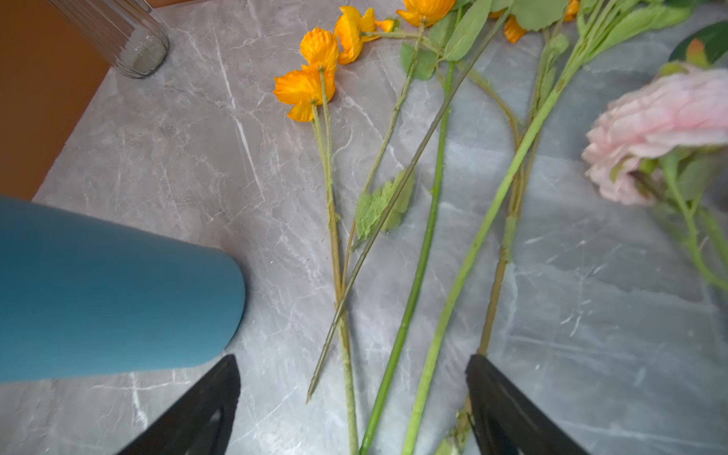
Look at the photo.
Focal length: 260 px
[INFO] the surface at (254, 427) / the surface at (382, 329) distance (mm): 128
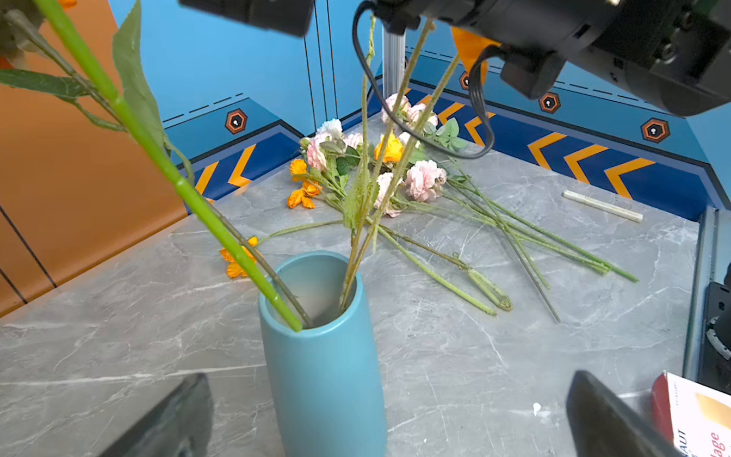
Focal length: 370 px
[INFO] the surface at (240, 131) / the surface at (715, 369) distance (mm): 788
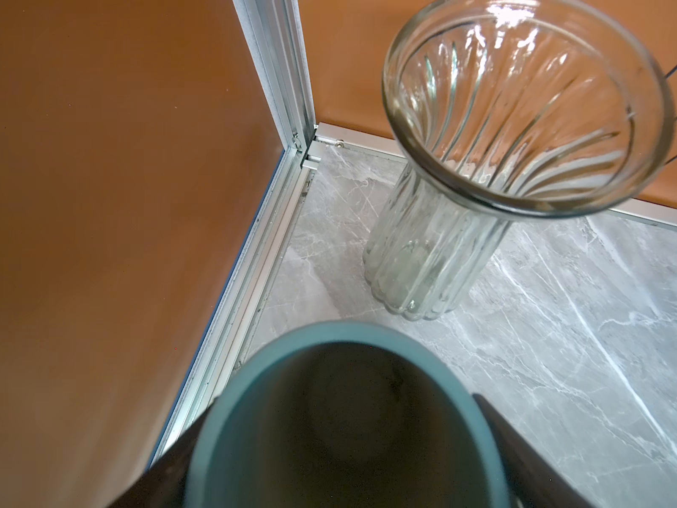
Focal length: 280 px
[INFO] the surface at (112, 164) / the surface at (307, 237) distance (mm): 175
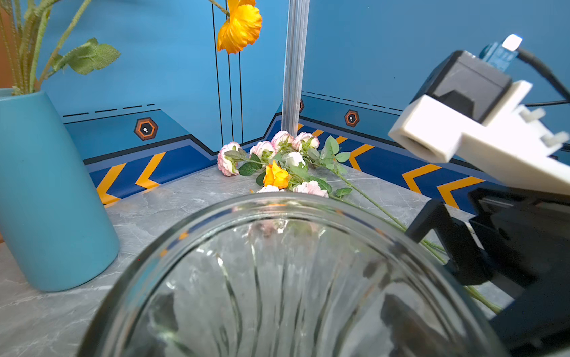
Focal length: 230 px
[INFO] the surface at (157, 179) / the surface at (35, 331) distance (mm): 327
